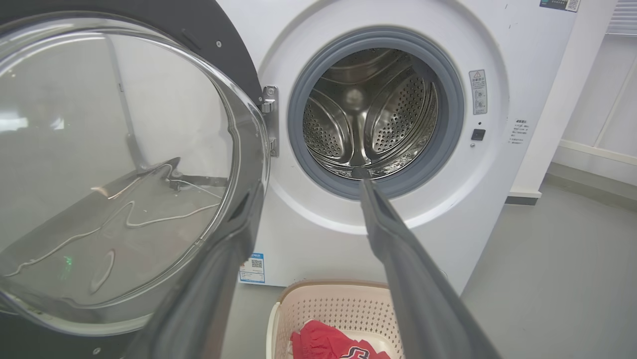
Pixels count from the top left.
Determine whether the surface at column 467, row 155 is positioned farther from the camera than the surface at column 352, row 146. No
